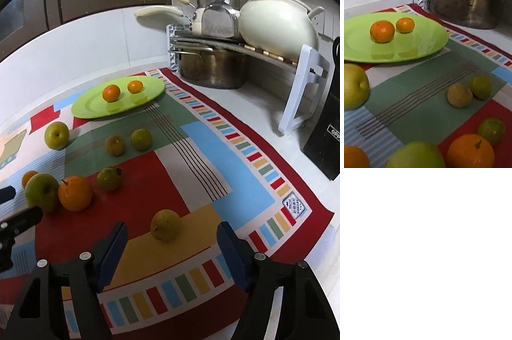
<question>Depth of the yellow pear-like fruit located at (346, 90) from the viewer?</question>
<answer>About 18 centimeters</answer>
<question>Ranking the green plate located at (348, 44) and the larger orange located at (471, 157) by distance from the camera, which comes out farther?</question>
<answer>The green plate</answer>
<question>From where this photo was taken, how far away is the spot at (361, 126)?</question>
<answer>About 18 centimeters</answer>
